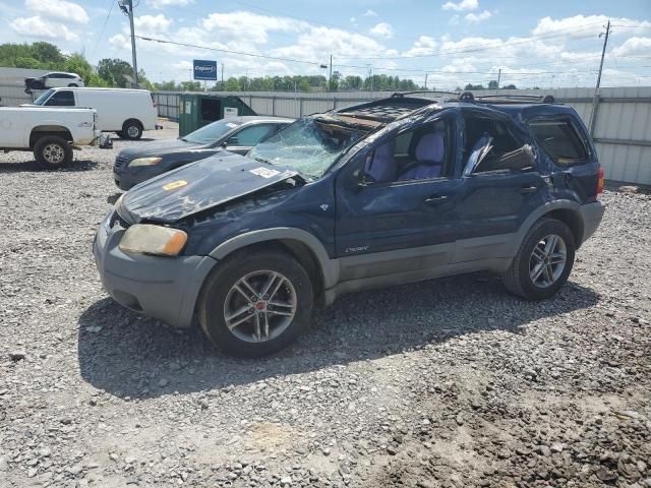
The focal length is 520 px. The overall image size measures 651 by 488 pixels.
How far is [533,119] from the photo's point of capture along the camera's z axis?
15.9 feet

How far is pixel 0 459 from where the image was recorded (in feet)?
8.52

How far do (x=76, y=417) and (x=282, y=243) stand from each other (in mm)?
1652

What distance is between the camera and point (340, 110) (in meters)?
5.02

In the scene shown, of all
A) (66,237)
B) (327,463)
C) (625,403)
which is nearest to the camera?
(327,463)

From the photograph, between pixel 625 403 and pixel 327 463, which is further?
pixel 625 403

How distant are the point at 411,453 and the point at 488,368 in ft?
3.79

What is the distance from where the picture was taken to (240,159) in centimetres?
442

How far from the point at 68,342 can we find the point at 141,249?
1.03 metres

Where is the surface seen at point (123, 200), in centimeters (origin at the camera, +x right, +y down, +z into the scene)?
(-154, -33, 402)

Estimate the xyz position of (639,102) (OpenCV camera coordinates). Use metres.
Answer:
(7.38, -3.34, 12.34)

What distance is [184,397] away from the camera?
10.5ft

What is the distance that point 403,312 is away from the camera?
4559mm

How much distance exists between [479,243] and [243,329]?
6.99 feet

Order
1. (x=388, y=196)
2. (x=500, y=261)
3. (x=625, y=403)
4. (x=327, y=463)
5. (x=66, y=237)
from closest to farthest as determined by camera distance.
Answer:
(x=327, y=463), (x=625, y=403), (x=388, y=196), (x=500, y=261), (x=66, y=237)

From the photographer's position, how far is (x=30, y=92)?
29.5 m

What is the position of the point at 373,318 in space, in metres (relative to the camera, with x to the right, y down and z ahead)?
(0.41, 0.63, 4.41)

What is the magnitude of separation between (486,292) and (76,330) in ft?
12.0

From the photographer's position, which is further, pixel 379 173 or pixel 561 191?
pixel 561 191

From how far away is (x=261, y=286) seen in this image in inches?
143

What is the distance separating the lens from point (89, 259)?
5.59m

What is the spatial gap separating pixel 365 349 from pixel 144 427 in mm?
1651
